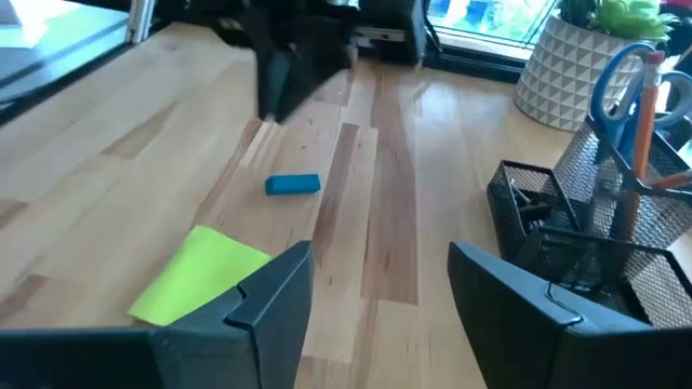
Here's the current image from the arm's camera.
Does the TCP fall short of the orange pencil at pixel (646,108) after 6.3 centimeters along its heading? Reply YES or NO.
YES
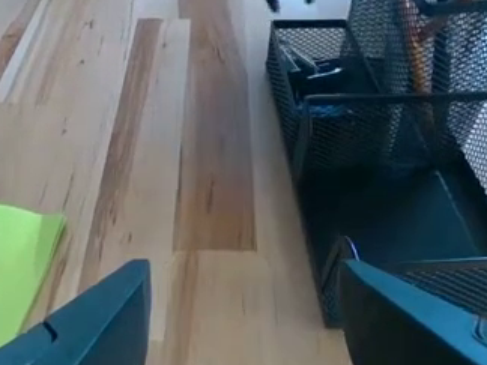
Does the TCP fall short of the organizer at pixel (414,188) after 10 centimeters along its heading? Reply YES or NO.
YES
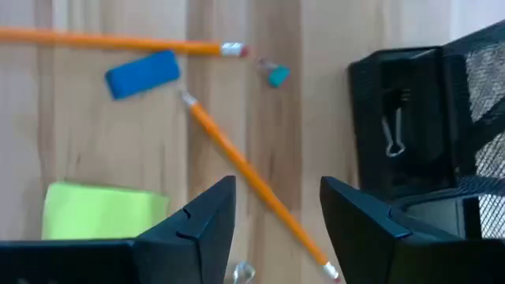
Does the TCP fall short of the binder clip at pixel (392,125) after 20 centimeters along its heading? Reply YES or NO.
NO
